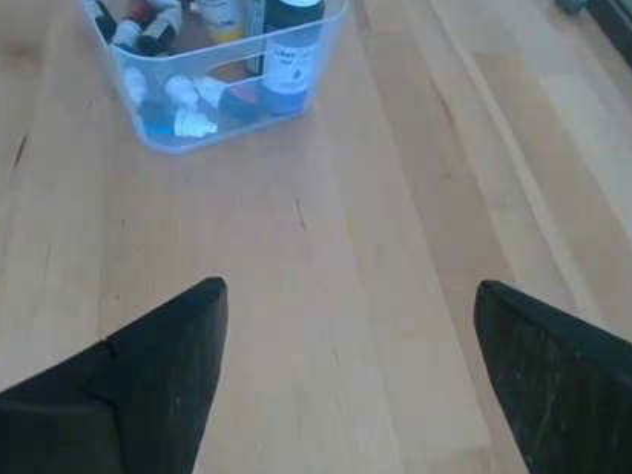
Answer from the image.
[request] Tell me the distance between the camera and point (2, 292).
[reply] 246 millimeters.
[request] Depth reading at point (77, 338)?
[reply] 241 millimeters.
[request] How far off is point (399, 158) from whoever took this picture?
[reply] 336 millimeters.
[request] What's the range from the camera to point (272, 224)?
[reply] 293 millimeters.
[request] What's the z-distance of point (510, 237) from the camera?
[reply] 316 millimeters.
[request] Give me the direct distance from point (77, 338) to point (399, 158).
[reply] 224 millimeters.
[request] Checking: how far is point (255, 175) from point (2, 292)?
[reply] 152 millimeters.
